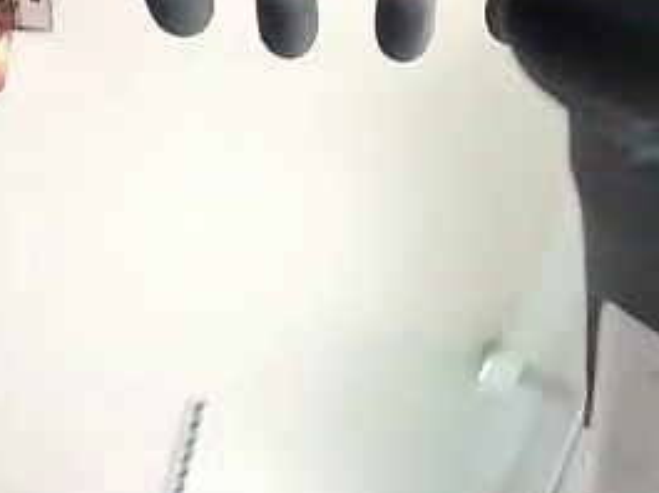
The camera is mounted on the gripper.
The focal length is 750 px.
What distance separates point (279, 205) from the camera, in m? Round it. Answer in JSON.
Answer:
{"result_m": 2.4}
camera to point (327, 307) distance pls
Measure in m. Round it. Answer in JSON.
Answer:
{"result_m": 2.5}
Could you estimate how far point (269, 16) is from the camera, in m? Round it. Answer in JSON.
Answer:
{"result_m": 0.2}
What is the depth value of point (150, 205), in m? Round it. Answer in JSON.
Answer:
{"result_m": 2.3}
